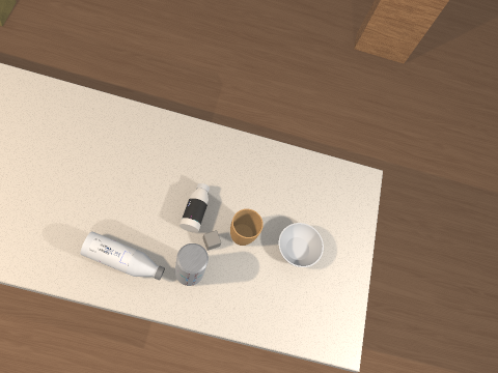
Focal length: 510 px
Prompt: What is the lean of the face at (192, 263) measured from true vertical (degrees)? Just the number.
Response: 90

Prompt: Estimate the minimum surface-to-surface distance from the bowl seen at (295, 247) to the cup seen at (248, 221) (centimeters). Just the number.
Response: 5.0

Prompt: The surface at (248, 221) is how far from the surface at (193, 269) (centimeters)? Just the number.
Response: 22.3

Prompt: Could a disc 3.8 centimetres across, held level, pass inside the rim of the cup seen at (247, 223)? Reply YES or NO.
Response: YES

